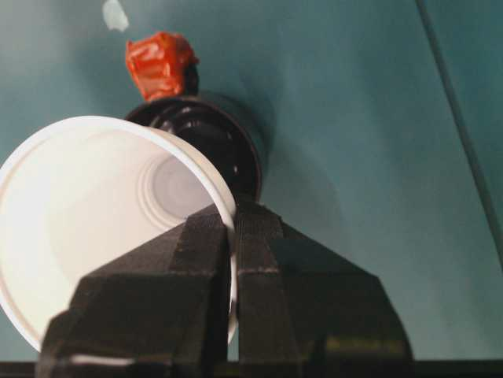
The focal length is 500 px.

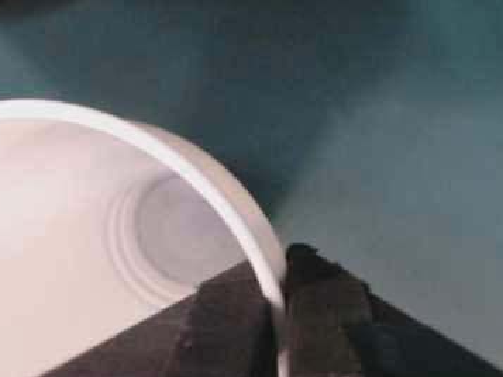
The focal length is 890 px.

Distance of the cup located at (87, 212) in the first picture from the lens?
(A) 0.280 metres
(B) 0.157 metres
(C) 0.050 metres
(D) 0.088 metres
(B)
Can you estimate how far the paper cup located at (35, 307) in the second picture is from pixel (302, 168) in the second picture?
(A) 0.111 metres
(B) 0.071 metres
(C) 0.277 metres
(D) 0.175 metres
(B)
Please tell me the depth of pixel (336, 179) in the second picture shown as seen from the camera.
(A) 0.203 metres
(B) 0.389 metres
(A)
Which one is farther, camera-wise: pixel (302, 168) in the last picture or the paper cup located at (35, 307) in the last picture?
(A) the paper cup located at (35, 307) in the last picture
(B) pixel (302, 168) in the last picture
(B)
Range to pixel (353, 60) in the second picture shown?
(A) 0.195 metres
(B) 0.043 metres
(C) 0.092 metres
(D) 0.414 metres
(A)
